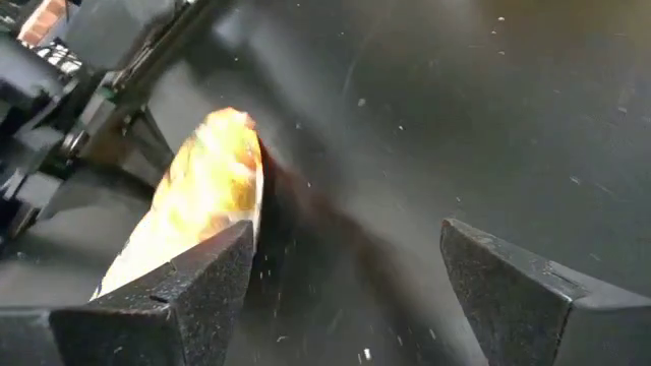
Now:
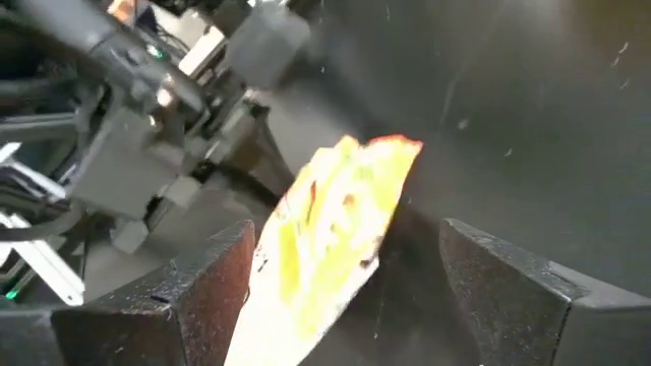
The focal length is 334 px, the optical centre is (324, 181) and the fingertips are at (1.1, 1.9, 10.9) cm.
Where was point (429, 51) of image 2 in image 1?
[335, 30]
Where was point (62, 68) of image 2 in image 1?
out of view
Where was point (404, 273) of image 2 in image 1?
[303, 263]
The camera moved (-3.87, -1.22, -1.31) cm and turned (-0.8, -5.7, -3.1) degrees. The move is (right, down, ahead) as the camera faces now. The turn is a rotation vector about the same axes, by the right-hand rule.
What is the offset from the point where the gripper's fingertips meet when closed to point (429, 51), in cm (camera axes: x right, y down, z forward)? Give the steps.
Match in image 1: (335, 30)
Lens distortion: small
Without the rotation = (335, 30) rotated by (0.8, 5.7, 3.1) degrees = (377, 25)
Disparity in x = 377 - 429 = -52 px
Pixels from centre = 377 - 324 = 53 px
Depth = (focal length × move right - pixels from centre × move ahead) / disparity = (334 × (-3.87) - 53 × (-1.31)) / (-52) = (-1292.58 - (-69.43)) / (-52) = -1223.15 / (-52) = 23.5 cm
Right of the camera = (x - centre x) × depth / focal length = (429 - 324) × 23.5 / 334 = 7.4 cm
Down from the camera = (y - centre y) × depth / focal length = (51 - 181) × 23.5 / 334 = -9.1 cm
Offset = (right, down, depth) - fingertips = (7.4, -9.1, 23.5) - (1.1, 1.9, 10.9) = (6.3, -11.0, 12.6) cm
Between the fingers? no
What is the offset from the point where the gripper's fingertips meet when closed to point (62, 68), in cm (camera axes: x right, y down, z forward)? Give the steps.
Match in image 1: out of view, so can't triangulate
Depth by eye ≈ 16.7 cm
Right of the camera ≈ -13.3 cm
Down from the camera ≈ -5.7 cm
Offset = (right, down, depth) - fingertips = (-13.3, -5.7, 16.7) - (1.1, 1.9, 10.9) = (-14.4, -7.6, 5.8) cm
Between the fingers? no
